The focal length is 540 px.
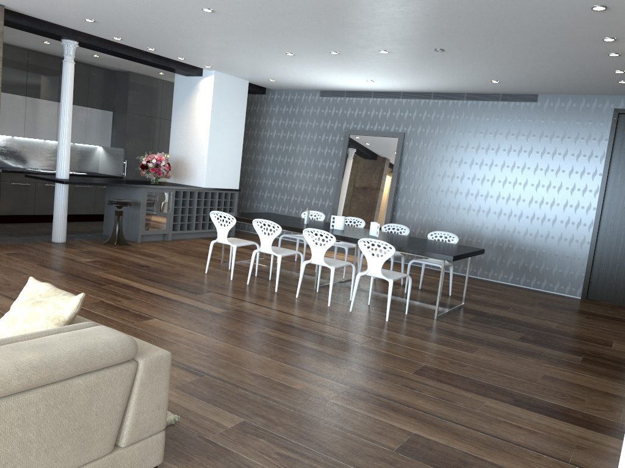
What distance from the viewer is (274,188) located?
11.1 meters

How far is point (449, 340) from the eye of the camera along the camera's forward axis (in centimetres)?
517

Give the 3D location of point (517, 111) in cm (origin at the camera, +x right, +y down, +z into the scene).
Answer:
(322, -192, 848)

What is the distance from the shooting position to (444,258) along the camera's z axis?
18.8 feet

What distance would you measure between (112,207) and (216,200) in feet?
6.21

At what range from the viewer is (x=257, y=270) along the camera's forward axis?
24.6 ft

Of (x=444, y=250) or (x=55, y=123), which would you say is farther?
(x=55, y=123)

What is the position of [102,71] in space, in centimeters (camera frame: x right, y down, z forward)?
(-412, -319, 1062)

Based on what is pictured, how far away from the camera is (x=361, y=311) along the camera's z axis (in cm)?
588

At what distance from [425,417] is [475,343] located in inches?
76.2

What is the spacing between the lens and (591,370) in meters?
4.72

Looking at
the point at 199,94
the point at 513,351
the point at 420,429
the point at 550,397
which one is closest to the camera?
the point at 420,429

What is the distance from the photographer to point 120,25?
6798 millimetres

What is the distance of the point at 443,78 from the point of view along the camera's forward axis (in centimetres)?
794

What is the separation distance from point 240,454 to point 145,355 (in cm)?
79

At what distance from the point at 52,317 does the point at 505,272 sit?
7.52 meters

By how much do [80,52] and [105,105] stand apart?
1770 mm

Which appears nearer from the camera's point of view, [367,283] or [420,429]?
[420,429]

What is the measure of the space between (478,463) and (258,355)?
1.85m

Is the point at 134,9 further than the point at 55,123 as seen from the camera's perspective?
No

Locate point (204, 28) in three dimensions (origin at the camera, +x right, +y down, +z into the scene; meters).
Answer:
(-1.30, -2.46, 6.47)

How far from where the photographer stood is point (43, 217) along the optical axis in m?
9.65

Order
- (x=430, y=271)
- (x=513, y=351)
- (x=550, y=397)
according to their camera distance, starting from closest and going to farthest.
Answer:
1. (x=550, y=397)
2. (x=513, y=351)
3. (x=430, y=271)
